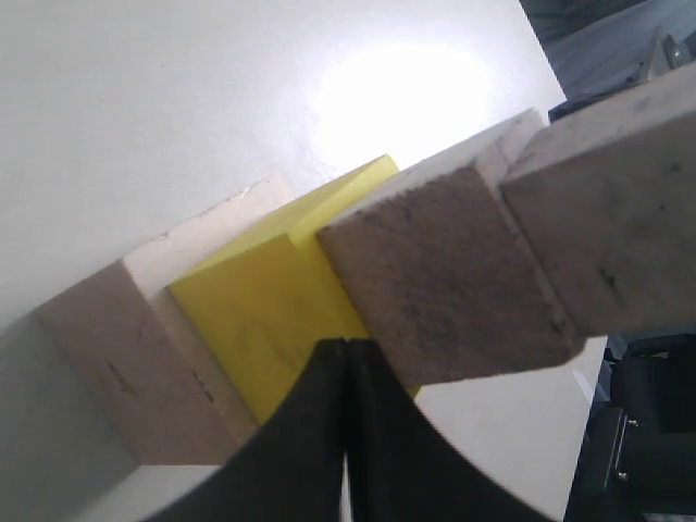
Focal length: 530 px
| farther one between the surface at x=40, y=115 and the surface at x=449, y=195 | The surface at x=40, y=115. |
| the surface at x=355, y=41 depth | 448 mm. |
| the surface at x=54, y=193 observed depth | 237 mm. |
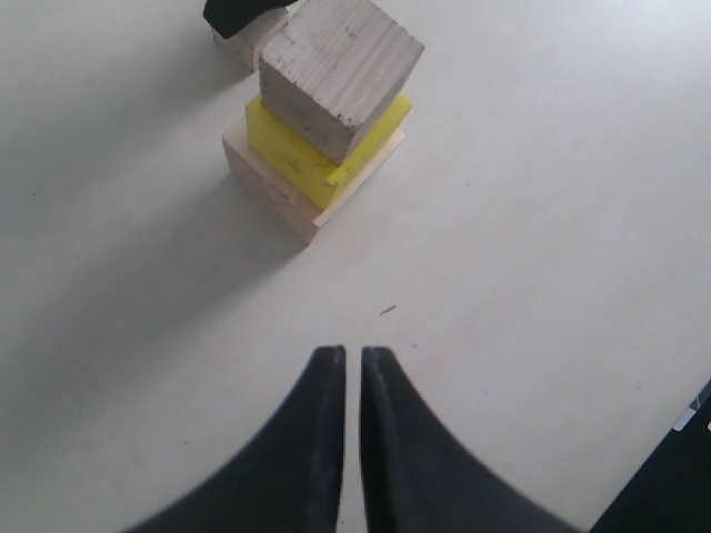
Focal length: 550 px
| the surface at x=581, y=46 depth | 455 mm. |
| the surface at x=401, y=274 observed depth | 406 mm. |
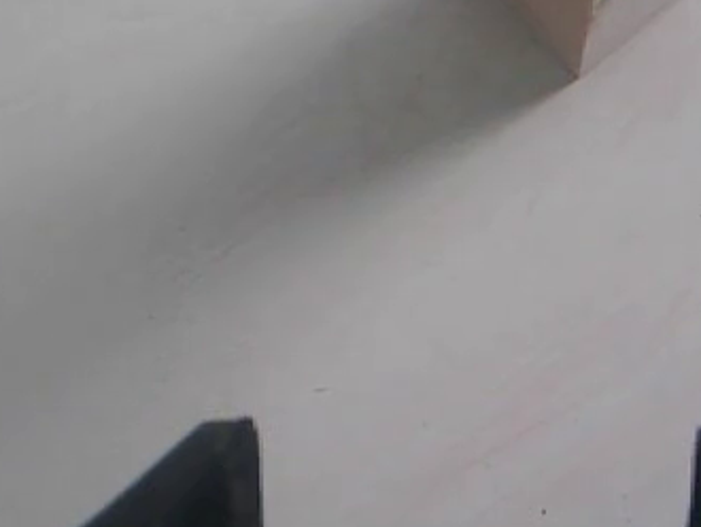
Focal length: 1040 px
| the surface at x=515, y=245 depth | 395 mm. |
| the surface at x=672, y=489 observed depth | 367 mm. |
